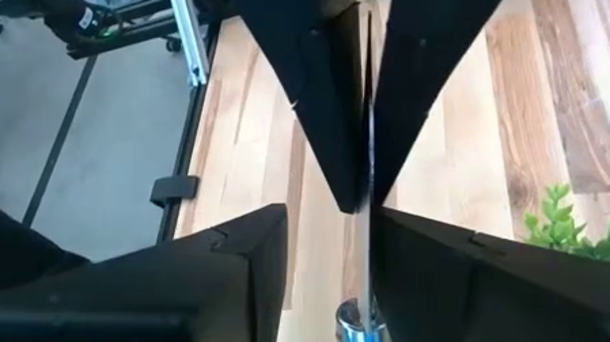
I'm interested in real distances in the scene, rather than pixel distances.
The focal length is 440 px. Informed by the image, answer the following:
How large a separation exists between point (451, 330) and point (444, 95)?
371 mm

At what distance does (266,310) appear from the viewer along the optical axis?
0.08m

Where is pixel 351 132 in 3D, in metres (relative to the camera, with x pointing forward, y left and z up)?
(0.101, -0.010, 0.009)

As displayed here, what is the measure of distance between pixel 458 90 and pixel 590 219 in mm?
152

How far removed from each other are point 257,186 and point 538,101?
0.27 meters

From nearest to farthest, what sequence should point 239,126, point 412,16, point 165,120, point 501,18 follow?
1. point 412,16
2. point 501,18
3. point 239,126
4. point 165,120

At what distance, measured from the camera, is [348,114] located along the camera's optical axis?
99 millimetres

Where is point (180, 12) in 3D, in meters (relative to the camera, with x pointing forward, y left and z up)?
(0.536, 0.156, 0.197)

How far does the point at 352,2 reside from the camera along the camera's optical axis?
103 millimetres

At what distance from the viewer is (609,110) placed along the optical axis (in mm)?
353

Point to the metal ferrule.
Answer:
(360,335)

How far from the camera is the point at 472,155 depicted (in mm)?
380

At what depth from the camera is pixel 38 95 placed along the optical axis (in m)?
2.32

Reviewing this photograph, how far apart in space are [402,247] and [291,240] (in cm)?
32.6

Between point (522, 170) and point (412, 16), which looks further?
point (522, 170)

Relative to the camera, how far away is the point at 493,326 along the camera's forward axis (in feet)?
0.20

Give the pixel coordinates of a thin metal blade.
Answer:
(367,106)

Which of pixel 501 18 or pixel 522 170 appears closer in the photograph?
pixel 522 170

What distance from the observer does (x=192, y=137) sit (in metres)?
0.52
